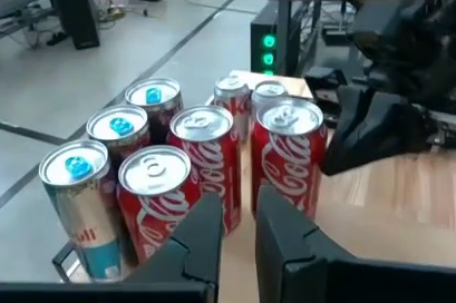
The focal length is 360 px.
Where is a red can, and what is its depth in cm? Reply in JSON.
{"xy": [290, 128], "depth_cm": 29.4}
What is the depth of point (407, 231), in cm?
34.6
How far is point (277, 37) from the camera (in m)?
1.921
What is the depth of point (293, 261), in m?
0.071
